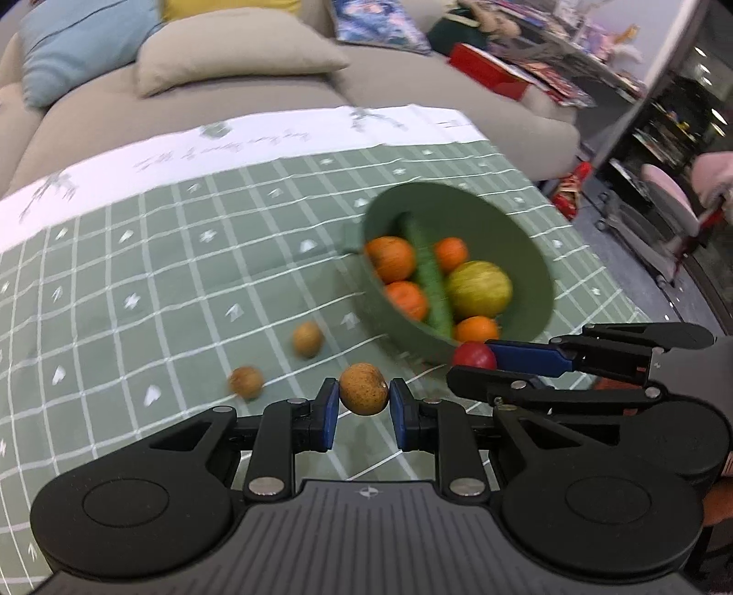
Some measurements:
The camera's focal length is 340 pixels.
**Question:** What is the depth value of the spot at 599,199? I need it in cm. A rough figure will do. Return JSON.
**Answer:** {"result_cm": 163}

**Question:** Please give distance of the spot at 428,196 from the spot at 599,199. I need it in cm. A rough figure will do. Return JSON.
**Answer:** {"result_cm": 191}

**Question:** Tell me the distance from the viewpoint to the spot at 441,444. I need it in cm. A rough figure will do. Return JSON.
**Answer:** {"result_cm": 8}

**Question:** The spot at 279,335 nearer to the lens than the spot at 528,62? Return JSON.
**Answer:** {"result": true}

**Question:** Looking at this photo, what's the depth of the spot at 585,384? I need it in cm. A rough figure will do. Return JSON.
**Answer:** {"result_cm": 33}

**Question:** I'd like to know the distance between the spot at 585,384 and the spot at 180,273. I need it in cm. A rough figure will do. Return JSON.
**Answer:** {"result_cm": 46}

